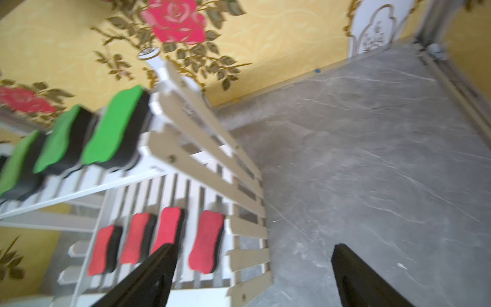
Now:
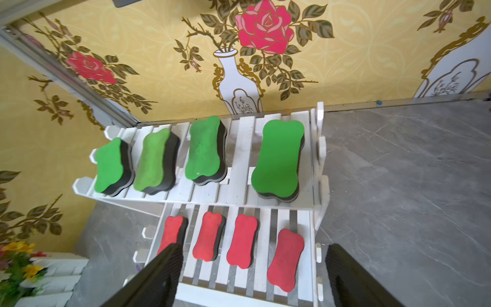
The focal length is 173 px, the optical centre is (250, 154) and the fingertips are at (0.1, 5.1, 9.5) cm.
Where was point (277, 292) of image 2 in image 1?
[203, 277]
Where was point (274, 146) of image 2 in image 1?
[114, 116]
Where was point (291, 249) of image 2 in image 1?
[210, 228]
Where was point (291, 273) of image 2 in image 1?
[210, 253]
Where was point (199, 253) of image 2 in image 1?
[127, 257]
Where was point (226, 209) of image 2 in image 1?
[158, 207]
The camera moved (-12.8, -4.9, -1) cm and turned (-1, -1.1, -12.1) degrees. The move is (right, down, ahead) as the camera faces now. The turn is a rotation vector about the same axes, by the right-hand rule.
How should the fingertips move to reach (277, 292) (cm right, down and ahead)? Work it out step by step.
In image 1: (203, 277)
Lens distortion: small
Without the rotation = (203, 277) rotated by (1, 1.1, 12.1) degrees = (183, 260)
Shift in x = 183 − 277 = -94 px
Pixels from centre = 183 − 250 = -67 px
Depth = (focal length × move right − pixels from centre × move ahead) / shift = (173 × (-12.8) − (-67) × (-1)) / (-94) = (-2214.4 − 67) / (-94) = -2281.4 / (-94) = 24.3 cm
Right of the camera ≈ 3.7 cm
Down from the camera ≈ 18.0 cm
Offset = (right, down, depth) − fingertips = (3.7, 18.0, 24.3) − (0.1, 5.1, 9.5) = (3.6, 12.9, 14.8) cm
Between the fingers? no
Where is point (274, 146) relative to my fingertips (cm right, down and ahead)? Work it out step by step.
In image 1: (114, 116)
Lens distortion: small
Without the rotation = (114, 116) rotated by (1, 1.1, 12.1) degrees = (130, 86)
Shift in x = 130 − 274 = -144 px
Pixels from centre = 130 − 250 = -120 px
Depth = (focal length × move right − pixels from centre × move ahead) / shift = (173 × (-12.8) − (-120) × (-1)) / (-144) = (-2214.4 − 120) / (-144) = -2334.4 / (-144) = 16.2 cm
Right of the camera = (x − centre x) × depth / focal length = (274 − 250) × 16.2 / 173 = 2.2 cm
Down from the camera = (y − centre y) × depth / focal length = (146 − 154) × 16.2 / 173 = -0.7 cm
Offset = (right, down, depth) − fingertips = (2.2, -0.7, 16.2) − (0.1, 5.1, 9.5) = (2.1, -5.8, 6.7) cm
Between the fingers? no
